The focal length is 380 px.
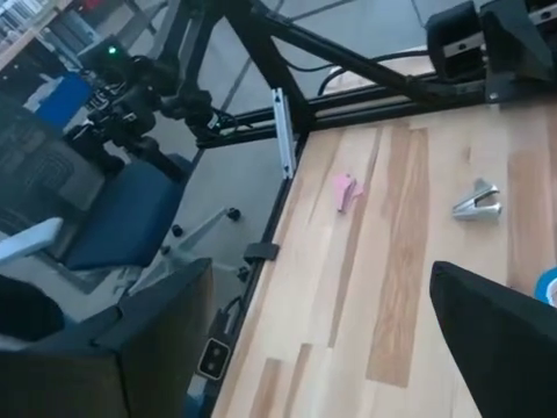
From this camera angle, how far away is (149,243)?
1340mm

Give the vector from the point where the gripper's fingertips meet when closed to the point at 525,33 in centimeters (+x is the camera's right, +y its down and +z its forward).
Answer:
(16.5, -14.6, 15.7)

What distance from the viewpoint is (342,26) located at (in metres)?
2.625

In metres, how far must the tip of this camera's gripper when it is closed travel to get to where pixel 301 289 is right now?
0.413

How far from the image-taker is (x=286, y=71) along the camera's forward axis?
0.606 m

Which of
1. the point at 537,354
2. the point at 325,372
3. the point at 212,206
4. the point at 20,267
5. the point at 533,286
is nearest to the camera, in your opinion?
the point at 537,354

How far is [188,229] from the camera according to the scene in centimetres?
214.3

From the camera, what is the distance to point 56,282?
2031mm

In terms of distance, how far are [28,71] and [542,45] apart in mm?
3228

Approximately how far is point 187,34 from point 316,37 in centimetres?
34.9

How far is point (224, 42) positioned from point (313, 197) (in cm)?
330.4

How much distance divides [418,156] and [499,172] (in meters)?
0.112

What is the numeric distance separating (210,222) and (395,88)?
1.513 metres

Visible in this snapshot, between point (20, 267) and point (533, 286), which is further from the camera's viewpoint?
point (20, 267)

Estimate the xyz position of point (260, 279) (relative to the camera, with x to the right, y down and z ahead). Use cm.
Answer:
(-2.6, 10.3, 55.6)

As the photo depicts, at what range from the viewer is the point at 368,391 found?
395 millimetres

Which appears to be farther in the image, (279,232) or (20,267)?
(20,267)

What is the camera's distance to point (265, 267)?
56.5 cm

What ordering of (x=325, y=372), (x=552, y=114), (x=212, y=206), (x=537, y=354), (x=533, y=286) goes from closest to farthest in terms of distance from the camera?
(x=537, y=354) < (x=533, y=286) < (x=325, y=372) < (x=552, y=114) < (x=212, y=206)

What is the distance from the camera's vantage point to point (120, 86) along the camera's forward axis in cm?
72.1

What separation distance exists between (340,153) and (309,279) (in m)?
0.227

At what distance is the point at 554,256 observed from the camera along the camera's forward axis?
379 millimetres

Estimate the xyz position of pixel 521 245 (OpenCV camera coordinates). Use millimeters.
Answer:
(265, 40, 401)

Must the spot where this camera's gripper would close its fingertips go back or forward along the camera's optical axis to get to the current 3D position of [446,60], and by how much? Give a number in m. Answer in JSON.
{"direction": "forward", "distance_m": 0.225}

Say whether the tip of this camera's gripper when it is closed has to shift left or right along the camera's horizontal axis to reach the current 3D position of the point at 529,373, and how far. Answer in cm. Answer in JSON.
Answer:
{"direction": "right", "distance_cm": 3.3}

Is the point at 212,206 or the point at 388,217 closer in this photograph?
the point at 388,217

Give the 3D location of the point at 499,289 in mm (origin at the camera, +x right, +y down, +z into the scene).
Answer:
(50, 18, 83)
